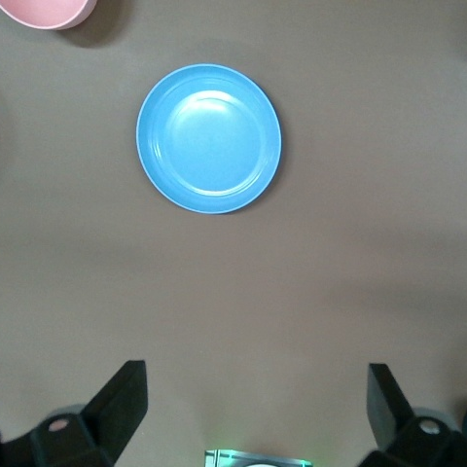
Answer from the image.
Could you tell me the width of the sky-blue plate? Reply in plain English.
In reality, the sky-blue plate is 19.9 cm wide.
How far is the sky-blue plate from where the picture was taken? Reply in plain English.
The sky-blue plate is at a depth of 52.5 cm.
